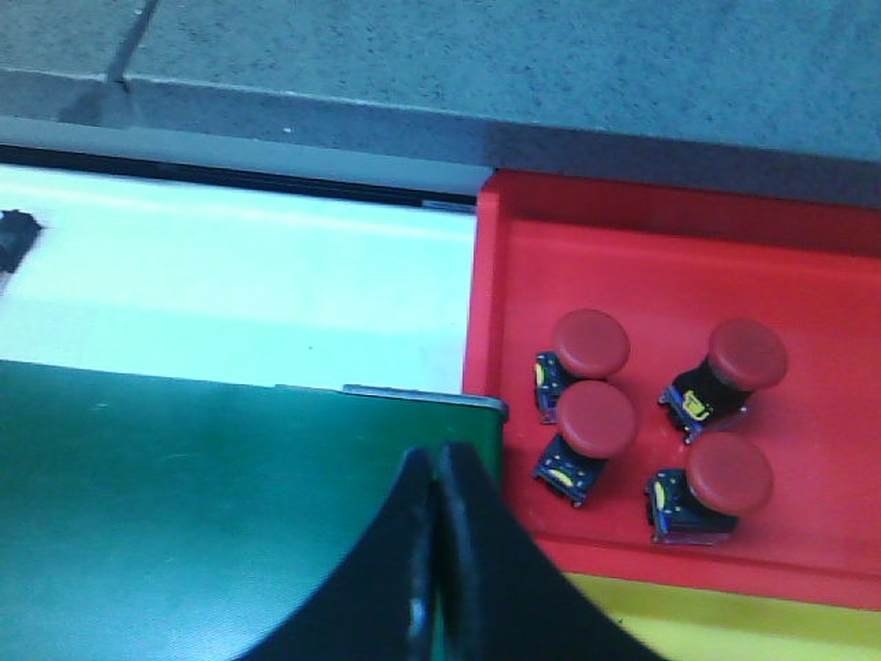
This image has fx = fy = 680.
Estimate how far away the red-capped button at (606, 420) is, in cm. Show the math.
Real size ≈ 3.5 cm
Edges: (558, 420), (635, 420)
Apparent size = 635 − 558 = 77 px
Depth = focal length × real size ÷ apparent size = 680 × 3.5 ÷ 77 = 30.9 cm
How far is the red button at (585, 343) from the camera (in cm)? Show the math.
Real size ≈ 3.6 cm
Edges: (554, 343), (628, 343)
Apparent size = 628 − 554 = 74 px
Depth = focal length × real size ÷ apparent size = 680 × 3.6 ÷ 74 = 33.1 cm
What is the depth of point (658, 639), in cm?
33.3
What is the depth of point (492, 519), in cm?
8.7
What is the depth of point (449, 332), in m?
0.423
